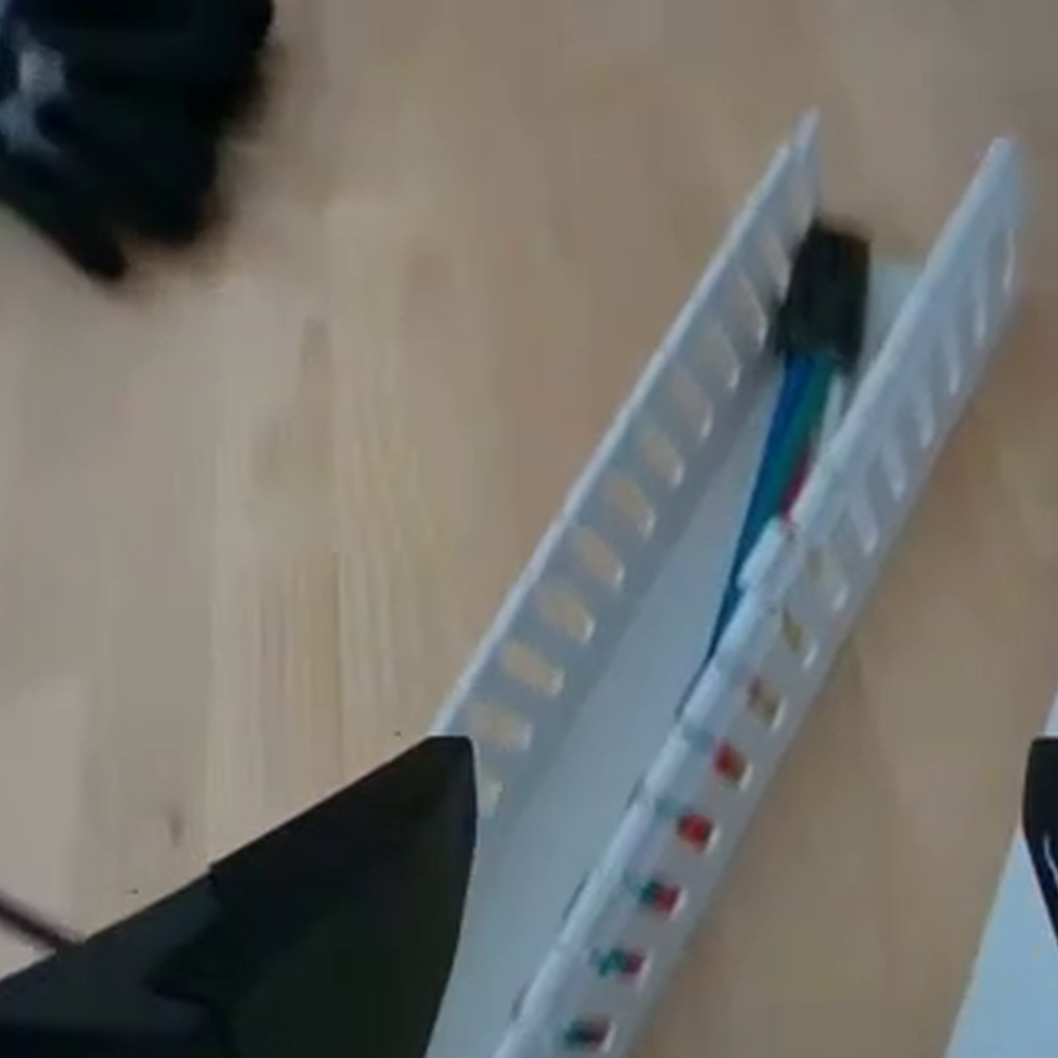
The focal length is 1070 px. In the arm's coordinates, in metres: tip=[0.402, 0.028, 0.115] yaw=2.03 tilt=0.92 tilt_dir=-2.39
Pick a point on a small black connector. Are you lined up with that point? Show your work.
Small black connector: at (819, 326)
Going straight down, the gripper lands at: (940, 982)
Offset right in the image ≈ -0.008 m
Offset up in the image ≈ 0.152 m
Image right, in the arm's axes = (cos(yaw), sin(yaw)) = (cos(2.03), sin(2.03)) = (-0.443, 0.896)
Image up, in the arm's axes = (-sin(yaw), cos(yaw)) = (-0.896, -0.443)
Move = offset right × image right + offset up × image up = -0.008 × (-0.443, 0.896) + 0.152 × (-0.896, -0.443) = (-0.133, -0.075) m
Target = tip + move = (0.402, 0.028) + (-0.133, -0.075) = (0.269, -0.047) m
Length of the move = √((-0.133)² + (-0.075)²) = 0.153 m
Lined up (within 0.02 m)? 0.153 ≥ 0.02, so no
